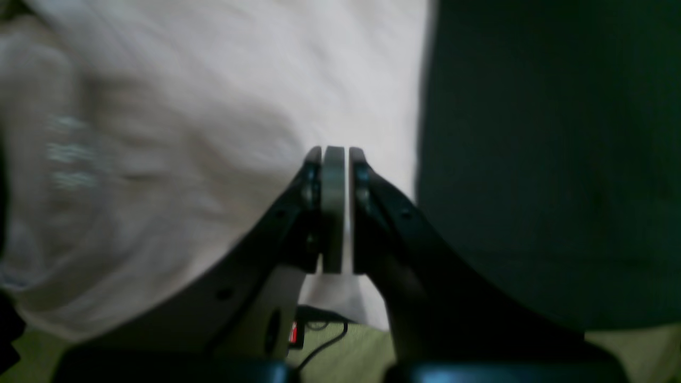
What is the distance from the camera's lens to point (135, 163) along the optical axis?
0.555 ft

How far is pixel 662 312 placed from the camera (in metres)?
0.226

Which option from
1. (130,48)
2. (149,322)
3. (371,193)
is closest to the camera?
(149,322)

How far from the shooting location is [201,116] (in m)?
0.172

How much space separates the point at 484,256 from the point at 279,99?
0.175 meters

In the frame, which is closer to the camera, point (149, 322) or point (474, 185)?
point (149, 322)

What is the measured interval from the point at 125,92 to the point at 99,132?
27 millimetres

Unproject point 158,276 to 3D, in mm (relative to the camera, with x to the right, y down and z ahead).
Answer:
(-108, 50, 172)

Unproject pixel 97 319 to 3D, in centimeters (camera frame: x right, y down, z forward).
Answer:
(-13.8, 7.2, 16.3)

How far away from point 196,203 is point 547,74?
0.808 feet

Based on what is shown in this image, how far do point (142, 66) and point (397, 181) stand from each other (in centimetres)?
16.7

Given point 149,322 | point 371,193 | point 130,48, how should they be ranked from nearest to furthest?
point 149,322, point 371,193, point 130,48

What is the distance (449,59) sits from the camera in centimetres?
19.0

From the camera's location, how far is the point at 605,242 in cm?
21.5

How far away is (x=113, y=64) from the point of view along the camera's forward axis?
0.163 m

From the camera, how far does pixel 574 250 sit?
21.3 cm

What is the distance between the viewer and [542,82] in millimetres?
199

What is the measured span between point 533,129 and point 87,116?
0.917 ft

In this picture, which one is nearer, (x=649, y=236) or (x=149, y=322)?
(x=149, y=322)

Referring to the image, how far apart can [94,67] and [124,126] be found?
0.035 meters

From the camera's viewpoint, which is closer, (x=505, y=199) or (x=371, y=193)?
(x=371, y=193)

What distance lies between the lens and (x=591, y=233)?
0.213m

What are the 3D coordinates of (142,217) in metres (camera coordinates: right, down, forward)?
(-0.117, 0.015, 0.171)
